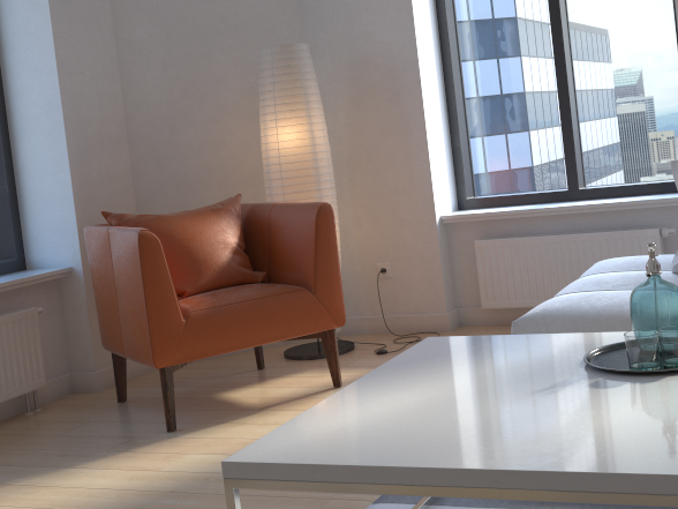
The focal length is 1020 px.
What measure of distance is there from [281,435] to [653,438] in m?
0.75

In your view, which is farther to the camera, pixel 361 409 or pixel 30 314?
pixel 30 314

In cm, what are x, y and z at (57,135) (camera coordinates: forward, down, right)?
(485, -56, -132)

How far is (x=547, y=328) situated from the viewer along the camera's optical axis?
3.21 m

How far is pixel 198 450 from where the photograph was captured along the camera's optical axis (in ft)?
12.3

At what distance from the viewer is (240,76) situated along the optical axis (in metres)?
5.38

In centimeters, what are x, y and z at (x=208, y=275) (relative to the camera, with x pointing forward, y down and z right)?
(434, 8, -55)

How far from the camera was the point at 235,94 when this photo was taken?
5.38 m

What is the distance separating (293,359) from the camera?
5.12 m

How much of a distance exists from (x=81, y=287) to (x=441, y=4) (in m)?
2.39

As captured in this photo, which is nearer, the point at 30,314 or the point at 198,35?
the point at 30,314

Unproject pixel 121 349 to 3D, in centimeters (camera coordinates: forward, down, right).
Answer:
(434, 39, -90)

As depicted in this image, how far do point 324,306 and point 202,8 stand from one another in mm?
1898

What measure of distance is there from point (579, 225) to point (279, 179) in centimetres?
152

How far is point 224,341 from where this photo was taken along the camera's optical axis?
4.10 metres

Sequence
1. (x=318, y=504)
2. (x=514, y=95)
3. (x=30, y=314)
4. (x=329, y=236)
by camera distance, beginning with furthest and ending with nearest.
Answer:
(x=514, y=95)
(x=30, y=314)
(x=329, y=236)
(x=318, y=504)

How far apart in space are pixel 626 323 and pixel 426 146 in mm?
2323

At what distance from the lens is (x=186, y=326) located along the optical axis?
4018 mm

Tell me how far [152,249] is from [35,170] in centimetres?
130

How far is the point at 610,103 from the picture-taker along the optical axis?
5254 mm

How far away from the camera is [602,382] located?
2.23 meters

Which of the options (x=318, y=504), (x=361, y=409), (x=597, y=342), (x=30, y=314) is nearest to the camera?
(x=361, y=409)
